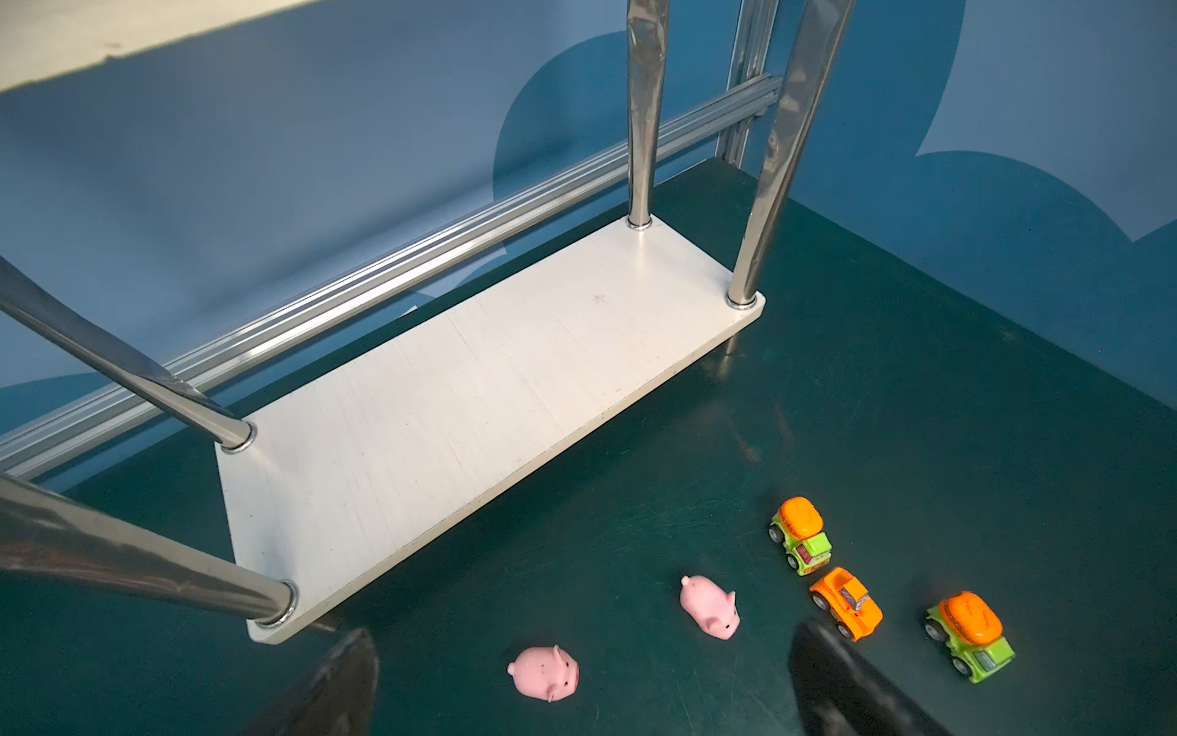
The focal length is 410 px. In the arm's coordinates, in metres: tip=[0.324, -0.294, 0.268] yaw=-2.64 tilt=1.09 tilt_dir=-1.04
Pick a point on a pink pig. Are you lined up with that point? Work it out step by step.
Pink pig: pixel (708, 604)
Where the gripper would land if lowered vertically: (596, 700)
Offset right in the image ≈ 0.086 m
Offset up in the image ≈ 0.053 m
Image right, in the arm's axes = (cos(yaw), sin(yaw)) = (cos(-2.64), sin(-2.64)) = (-0.877, -0.481)
Image up, in the arm's axes = (-sin(yaw), cos(yaw)) = (0.481, -0.877)
Move = offset right × image right + offset up × image up = 0.086 × (-0.877, -0.481) + 0.053 × (0.481, -0.877) = (-0.050, -0.088) m
New position = tip + move = (0.324, -0.294) + (-0.050, -0.088) = (0.274, -0.382) m
Distance to move = √((-0.050)² + (-0.088)²) = 0.101 m
Lined up (within 0.02 m)? 0.101 ≥ 0.02, so no
